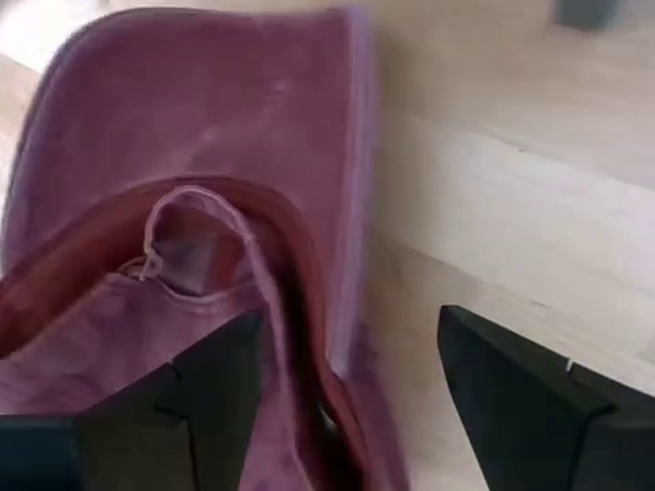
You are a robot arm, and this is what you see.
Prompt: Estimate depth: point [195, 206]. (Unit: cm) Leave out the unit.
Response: 18.8

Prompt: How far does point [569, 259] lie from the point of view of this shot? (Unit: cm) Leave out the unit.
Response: 14.8

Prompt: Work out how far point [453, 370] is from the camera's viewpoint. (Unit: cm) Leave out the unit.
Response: 9.7

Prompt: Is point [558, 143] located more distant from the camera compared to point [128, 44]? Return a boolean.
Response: False

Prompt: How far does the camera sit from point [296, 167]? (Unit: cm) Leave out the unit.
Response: 17.3

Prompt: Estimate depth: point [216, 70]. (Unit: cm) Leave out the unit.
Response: 19.2

